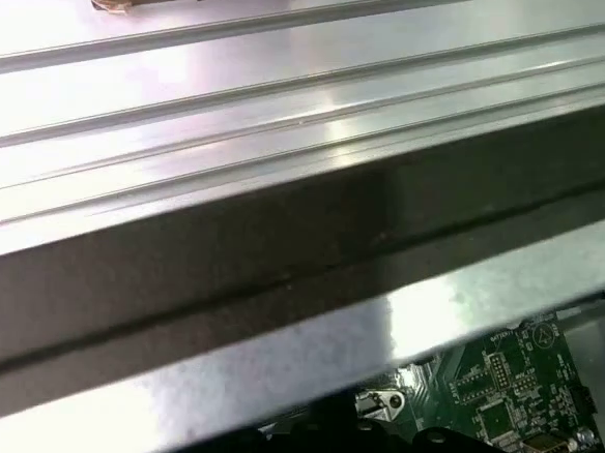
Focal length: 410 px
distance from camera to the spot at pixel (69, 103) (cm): 20.1
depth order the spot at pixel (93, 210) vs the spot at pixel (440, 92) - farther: spot at pixel (440, 92)
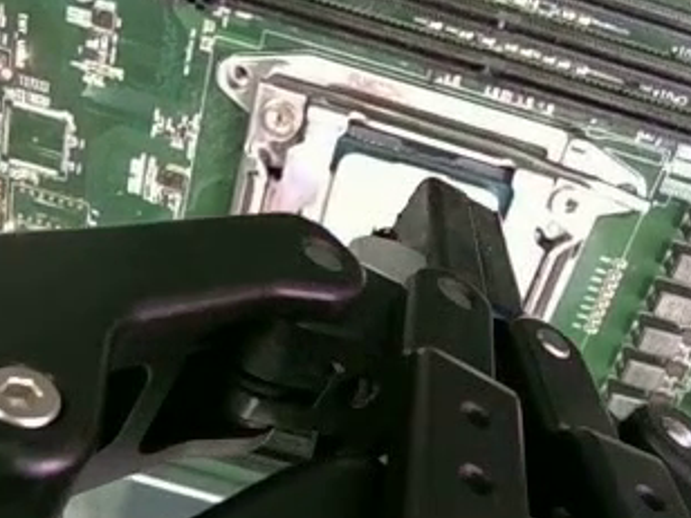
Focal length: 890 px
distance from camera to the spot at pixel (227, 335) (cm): 10.3
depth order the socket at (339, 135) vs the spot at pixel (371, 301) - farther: socket at (339, 135)
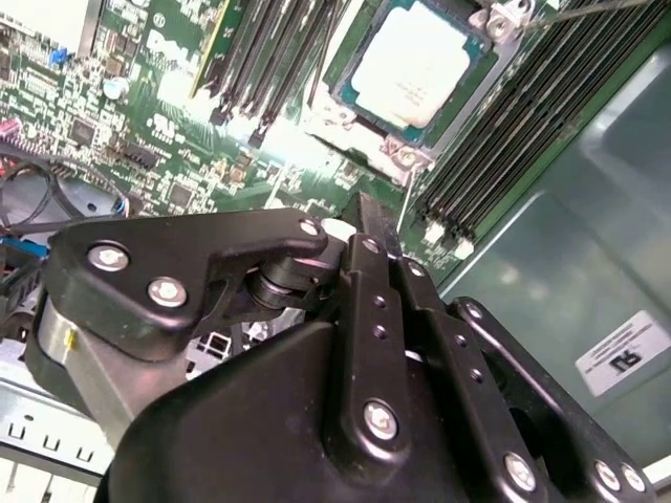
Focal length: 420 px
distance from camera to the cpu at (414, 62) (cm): 18.7
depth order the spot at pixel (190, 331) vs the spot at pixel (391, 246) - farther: spot at pixel (391, 246)
